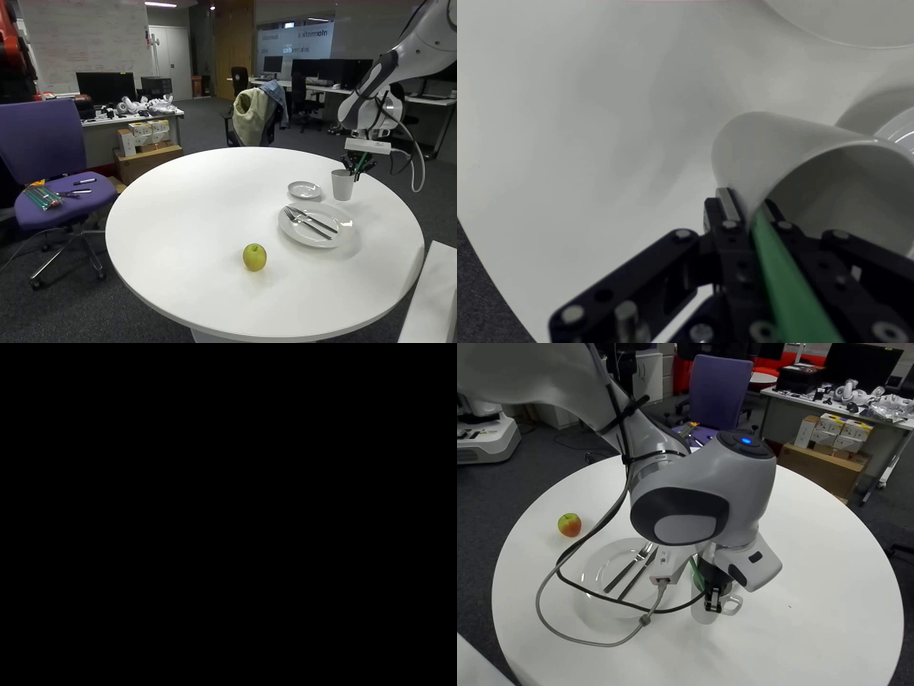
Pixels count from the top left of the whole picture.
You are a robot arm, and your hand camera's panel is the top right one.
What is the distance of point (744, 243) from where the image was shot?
117mm

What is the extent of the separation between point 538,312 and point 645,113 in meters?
0.227

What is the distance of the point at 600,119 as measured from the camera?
0.281 metres

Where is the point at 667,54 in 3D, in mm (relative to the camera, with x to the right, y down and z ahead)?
(-14, -89, 267)

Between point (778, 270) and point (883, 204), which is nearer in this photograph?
point (778, 270)

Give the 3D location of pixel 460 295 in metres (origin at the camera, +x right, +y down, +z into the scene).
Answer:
(-0.885, 0.491, 1.363)

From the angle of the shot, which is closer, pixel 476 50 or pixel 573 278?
pixel 476 50

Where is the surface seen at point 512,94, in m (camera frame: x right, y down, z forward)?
(-0.135, -0.060, 0.272)

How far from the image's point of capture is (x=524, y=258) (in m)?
0.323

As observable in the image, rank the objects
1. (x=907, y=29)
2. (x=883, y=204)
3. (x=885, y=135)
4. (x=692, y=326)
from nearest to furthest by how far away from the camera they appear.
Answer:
(x=692, y=326) < (x=883, y=204) < (x=907, y=29) < (x=885, y=135)

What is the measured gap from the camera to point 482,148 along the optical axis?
0.936 feet

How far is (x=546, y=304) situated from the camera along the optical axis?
0.341 meters

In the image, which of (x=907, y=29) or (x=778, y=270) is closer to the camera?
(x=778, y=270)

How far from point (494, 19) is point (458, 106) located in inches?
2.91

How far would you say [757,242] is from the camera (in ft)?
0.394

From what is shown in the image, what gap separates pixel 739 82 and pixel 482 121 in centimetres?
20.6

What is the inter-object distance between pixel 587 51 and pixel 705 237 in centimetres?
19.3

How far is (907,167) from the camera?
0.157 metres

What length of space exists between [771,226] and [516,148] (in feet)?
0.768

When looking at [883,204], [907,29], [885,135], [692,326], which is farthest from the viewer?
[885,135]

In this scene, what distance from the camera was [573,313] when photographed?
0.284ft

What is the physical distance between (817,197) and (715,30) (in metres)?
0.143

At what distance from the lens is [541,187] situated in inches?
11.77
